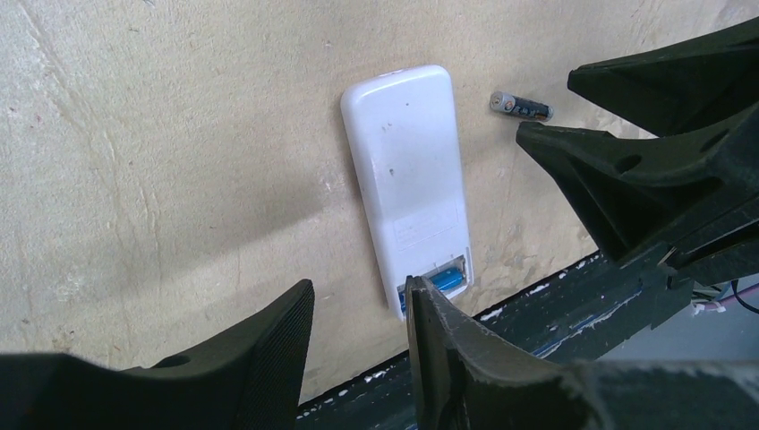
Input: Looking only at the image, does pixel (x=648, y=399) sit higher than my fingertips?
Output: No.
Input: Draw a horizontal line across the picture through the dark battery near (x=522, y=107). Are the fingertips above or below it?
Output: The fingertips appear below the dark battery near (x=522, y=107) in the picture.
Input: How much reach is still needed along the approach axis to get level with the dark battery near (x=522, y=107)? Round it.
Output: That'd be 11 cm.
